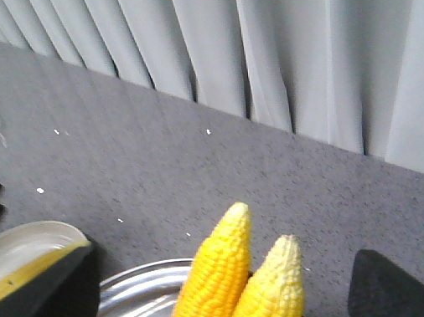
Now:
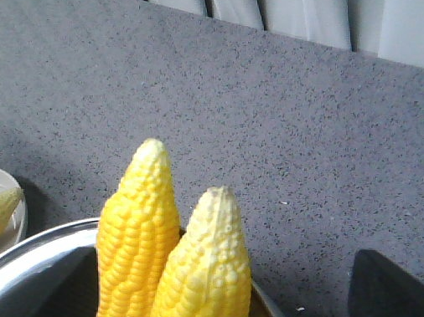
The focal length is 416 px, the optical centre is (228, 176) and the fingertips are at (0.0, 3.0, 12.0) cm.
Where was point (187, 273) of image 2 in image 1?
[265, 290]
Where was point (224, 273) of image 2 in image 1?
[290, 292]
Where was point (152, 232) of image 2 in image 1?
[235, 265]
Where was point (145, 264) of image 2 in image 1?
[227, 287]
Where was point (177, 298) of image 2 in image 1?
[257, 306]
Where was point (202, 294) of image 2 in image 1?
[275, 304]
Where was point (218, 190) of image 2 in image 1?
[289, 236]
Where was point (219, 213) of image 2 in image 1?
[289, 251]
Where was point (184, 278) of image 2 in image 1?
[263, 293]
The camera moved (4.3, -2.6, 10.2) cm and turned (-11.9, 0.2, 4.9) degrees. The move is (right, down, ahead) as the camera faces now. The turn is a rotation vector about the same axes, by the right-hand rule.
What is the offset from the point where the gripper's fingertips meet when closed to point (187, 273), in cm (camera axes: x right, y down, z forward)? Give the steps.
In image 1: (265, 290)
Lens distortion: small
With the camera's turn undone = (265, 290) rotated by (11.9, -0.2, -4.9) degrees = (268, 198)
Disparity in x = 268 − 187 = 81 px
Pixels from centre = 268 − 228 = 40 px
Depth = (focal length × move right − pixels from centre × move ahead) ÷ disparity = (416 × 4.3 − 40 × 10.2) ÷ 81 = (1788.8 − 408) ÷ 81 = 1380.8 ÷ 81 = 17.0 cm
Right of the camera = (x − centre x) × depth ÷ focal length = (187 − 228) × 17.0 ÷ 416 = -1.7 cm
Down from the camera = (y − centre y) × depth ÷ focal length = (273 − 176) × 17.0 ÷ 416 = 4.0 cm
Offset = (right, down, depth) − fingertips = (-1.7, 4.0, 17.0) − (0.0, 3.0, 12.0) = (-1.7, 1.0, 5.0) cm
If I closed now, would that point be between the fingertips? no
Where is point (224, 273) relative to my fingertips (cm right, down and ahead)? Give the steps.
In image 1: (290, 292)
Lens distortion: small
With the camera's turn undone = (290, 292) rotated by (11.9, -0.2, -4.9) degrees = (292, 197)
Disparity in y = 197 − 273 = -76 px
Pixels from centre = 197 − 176 = 21 px
Depth = (focal length × move down − pixels from centre × move ahead) ÷ disparity = (416 × (-2.6) − 21 × 10.2) ÷ (-76) = (-1081.6 − 214.2) ÷ (-76) = -1295.8 ÷ (-76) = 17.1 cm
Right of the camera = (x − centre x) × depth ÷ focal length = (224 − 228) × 17.1 ÷ 416 = -0.2 cm
Down from the camera = (y − centre y) × depth ÷ focal length = (273 − 176) × 17.1 ÷ 416 = 4.0 cm
Offset = (right, down, depth) − fingertips = (-0.2, 4.0, 17.1) − (0.0, 3.0, 12.0) = (-0.2, 1.0, 5.1) cm
If I closed now, would that point be between the fingertips? no
